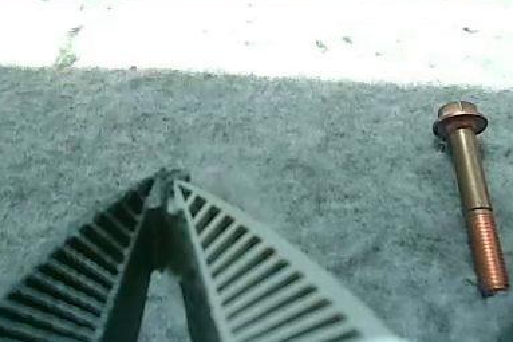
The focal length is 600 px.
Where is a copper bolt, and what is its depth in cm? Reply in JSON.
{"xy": [458, 125], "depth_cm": 24.1}
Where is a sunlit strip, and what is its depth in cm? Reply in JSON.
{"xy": [393, 38], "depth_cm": 28.8}
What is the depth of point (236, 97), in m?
0.267
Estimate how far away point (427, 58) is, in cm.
27.9
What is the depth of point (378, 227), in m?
0.227
